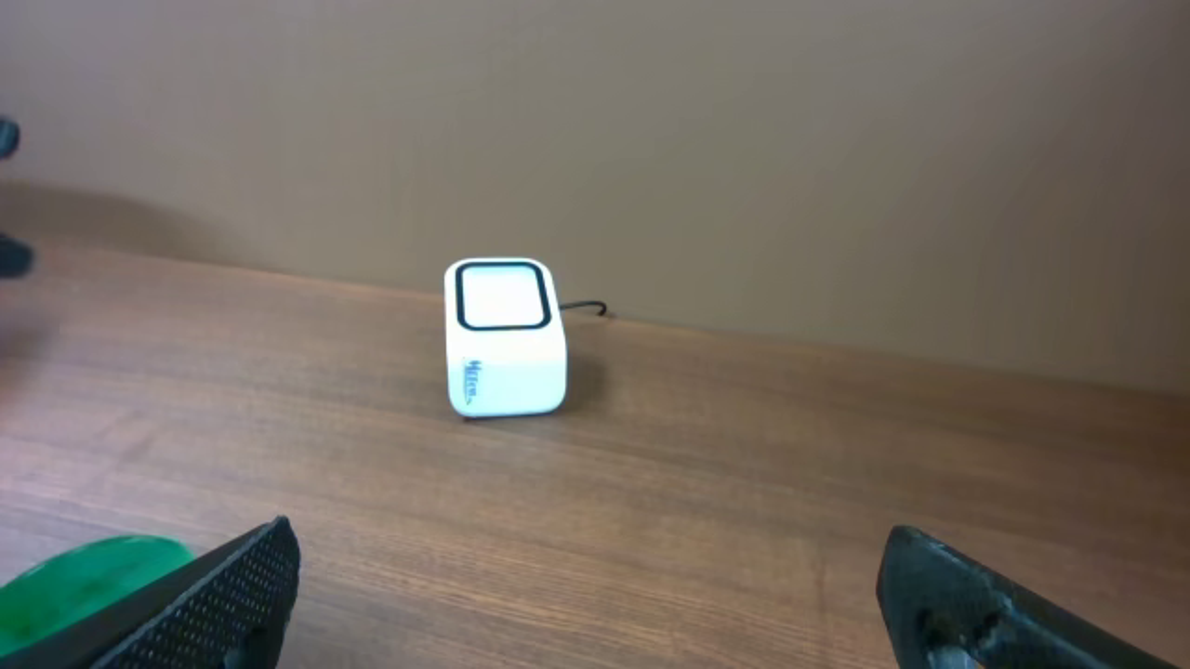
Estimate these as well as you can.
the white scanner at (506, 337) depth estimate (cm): 44.8
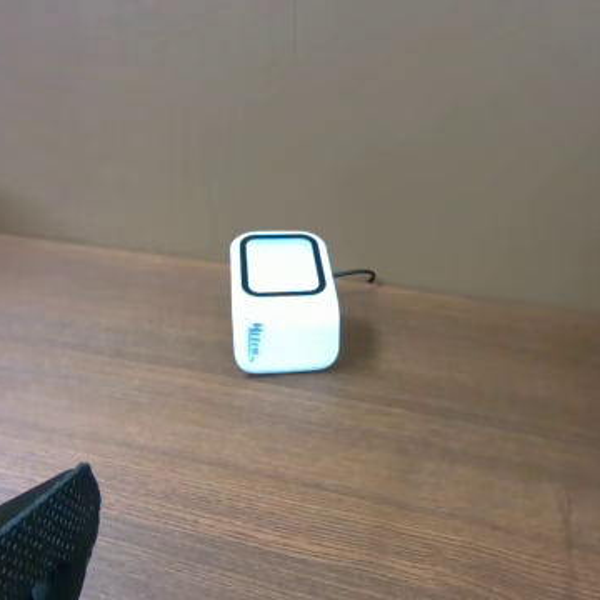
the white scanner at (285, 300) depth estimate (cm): 44.9
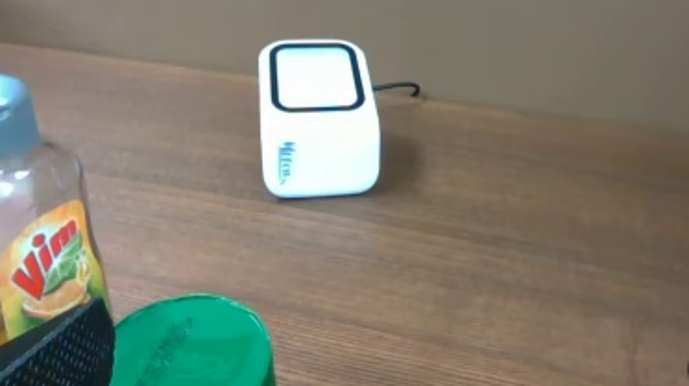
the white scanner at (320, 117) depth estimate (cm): 44.8
